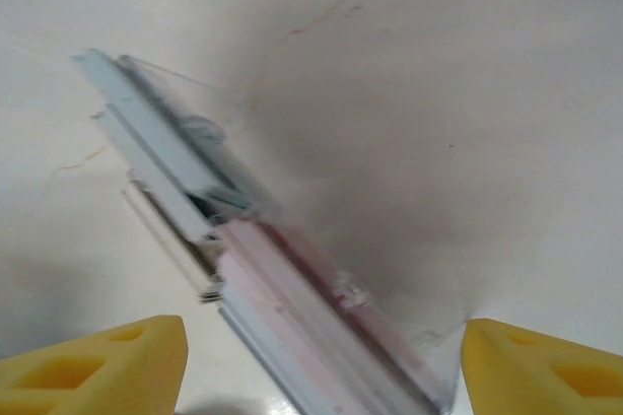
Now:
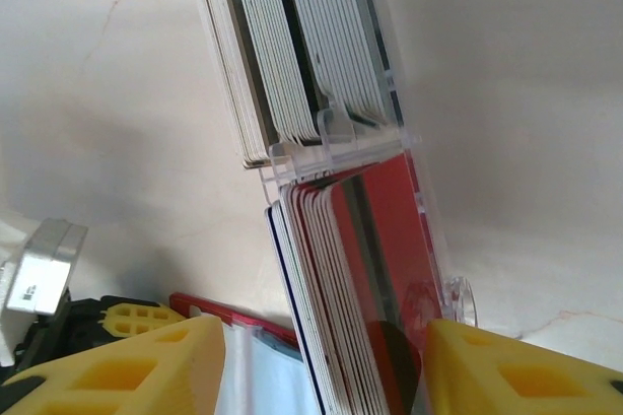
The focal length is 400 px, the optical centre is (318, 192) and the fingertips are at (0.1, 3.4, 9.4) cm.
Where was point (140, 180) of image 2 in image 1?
[72, 309]
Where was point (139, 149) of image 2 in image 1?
[71, 284]
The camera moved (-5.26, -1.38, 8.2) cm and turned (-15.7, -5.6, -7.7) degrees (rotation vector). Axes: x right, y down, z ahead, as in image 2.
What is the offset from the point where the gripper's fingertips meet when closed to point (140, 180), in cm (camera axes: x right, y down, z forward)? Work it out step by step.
In image 1: (72, 309)
Lens distortion: small, but the point shifts too little to triangulate reliably
Depth: about 28.9 cm
Right of the camera = (x - centre x) * depth / focal length = (140 - 318) * 28.9 / 400 = -12.9 cm
Down from the camera = (y - centre y) * depth / focal length = (180 - 192) * 28.9 / 400 = -0.9 cm
From the fingertips = (right, down, depth) - fingertips = (-12.9, -0.9, 28.9) - (0.1, 3.4, 9.4) = (-13.0, -4.3, 19.5) cm
Between the fingers? no
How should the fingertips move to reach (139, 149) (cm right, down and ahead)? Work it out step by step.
In image 1: (71, 284)
Lens distortion: small, but the point shifts too little to triangulate reliably
Depth: about 28.3 cm
Right of the camera = (x - centre x) * depth / focal length = (139 - 318) * 28.3 / 400 = -12.7 cm
Down from the camera = (y - centre y) * depth / focal length = (149 - 192) * 28.3 / 400 = -3.0 cm
From the fingertips = (right, down, depth) - fingertips = (-12.7, -3.0, 28.3) - (0.1, 3.4, 9.4) = (-12.8, -6.4, 18.9) cm
Between the fingers? no
